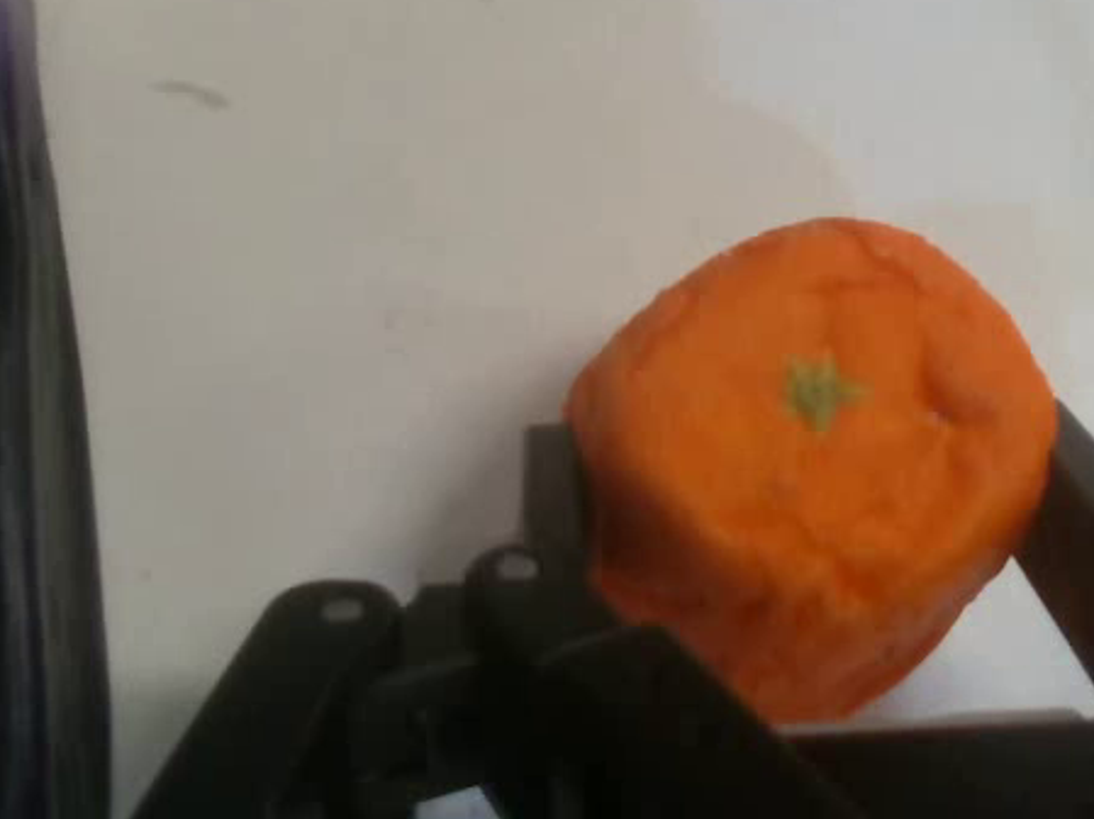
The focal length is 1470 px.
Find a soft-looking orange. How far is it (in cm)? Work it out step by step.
Pixel: (819, 425)
Opposite edges: (654, 302), (960, 608)
Size in pixels = √((960 - 654)² + (608 - 302)²) = 433 px
Real size ≈ 4.5 cm
Depth = focal length × real size / size in pixels = 1470 × 4.5 / 433 = 15.3 cm
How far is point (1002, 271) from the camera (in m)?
0.240
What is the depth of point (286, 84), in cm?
23.7
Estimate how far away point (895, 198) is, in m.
0.242
